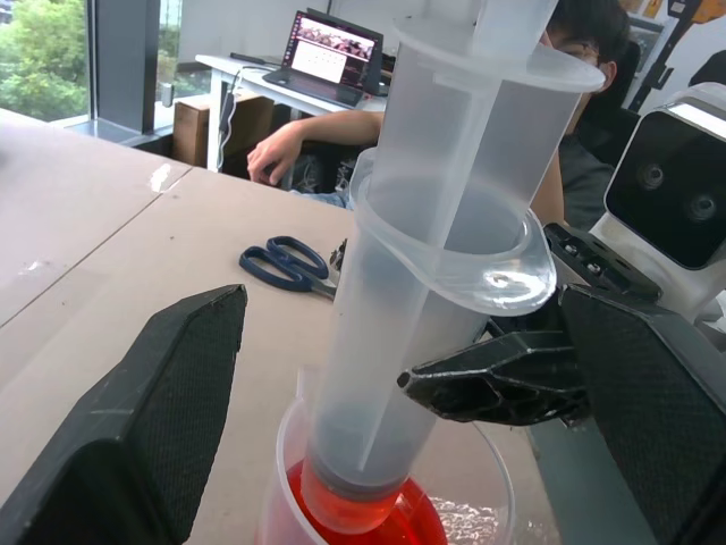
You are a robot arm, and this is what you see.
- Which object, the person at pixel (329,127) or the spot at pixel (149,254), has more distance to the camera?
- the person at pixel (329,127)
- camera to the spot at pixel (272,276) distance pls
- roughly 16.1 inches
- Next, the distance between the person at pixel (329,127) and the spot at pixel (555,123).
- roughly 35.4 inches
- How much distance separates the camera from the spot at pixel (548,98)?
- roughly 3.4 inches
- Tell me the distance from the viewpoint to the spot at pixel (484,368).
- roughly 4.0 inches
